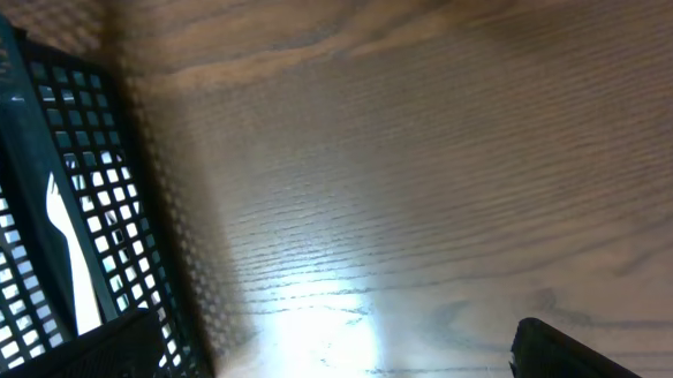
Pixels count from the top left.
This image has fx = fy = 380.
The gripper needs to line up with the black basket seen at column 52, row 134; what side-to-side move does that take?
left: 145 mm
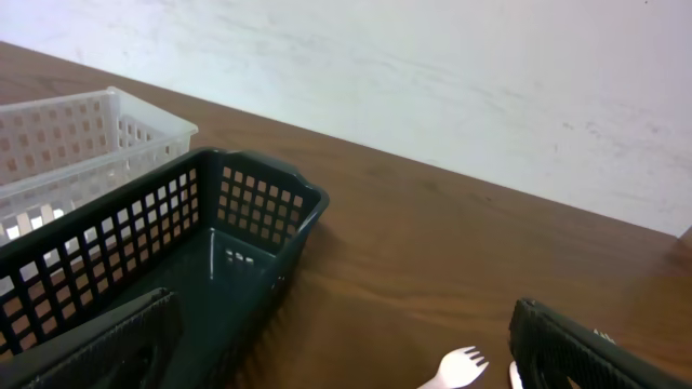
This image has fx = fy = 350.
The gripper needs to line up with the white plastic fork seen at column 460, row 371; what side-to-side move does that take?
right: 93 mm
